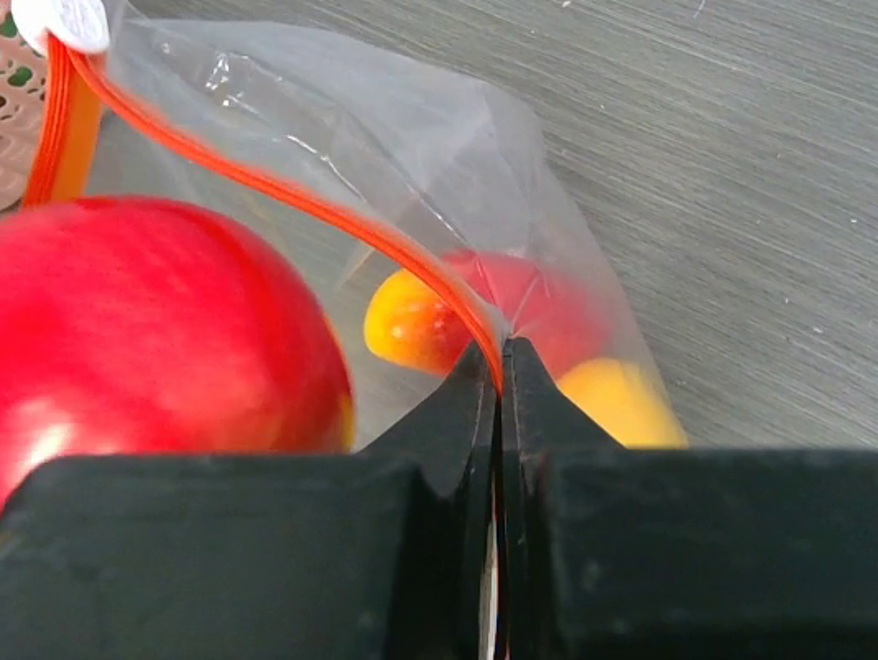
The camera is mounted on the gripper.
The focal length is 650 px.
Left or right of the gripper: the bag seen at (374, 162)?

Relative to the end effector, the bag seen at (374, 162) falls on the left.

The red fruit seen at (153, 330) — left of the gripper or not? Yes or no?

yes

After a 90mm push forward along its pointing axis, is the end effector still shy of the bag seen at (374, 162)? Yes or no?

yes

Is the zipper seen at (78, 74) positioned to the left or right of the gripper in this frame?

In the photo, the zipper seen at (78, 74) is found to the left of the gripper.

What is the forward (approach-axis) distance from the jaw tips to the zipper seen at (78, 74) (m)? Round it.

Counting only the direction the gripper points, the zipper seen at (78, 74) is ahead of the jaw tips by 0.03m.

